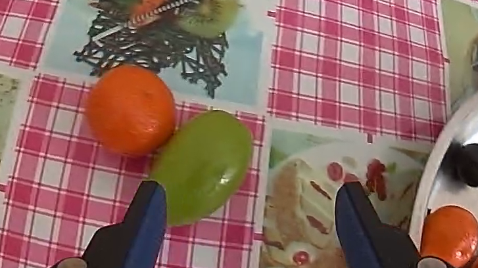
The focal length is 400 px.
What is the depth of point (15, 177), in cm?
16.7
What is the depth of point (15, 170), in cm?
16.8
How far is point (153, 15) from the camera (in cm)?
21.5
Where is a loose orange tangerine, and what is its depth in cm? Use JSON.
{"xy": [132, 110], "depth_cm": 16.1}
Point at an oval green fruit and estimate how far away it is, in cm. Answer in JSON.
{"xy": [203, 177], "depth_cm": 16.0}
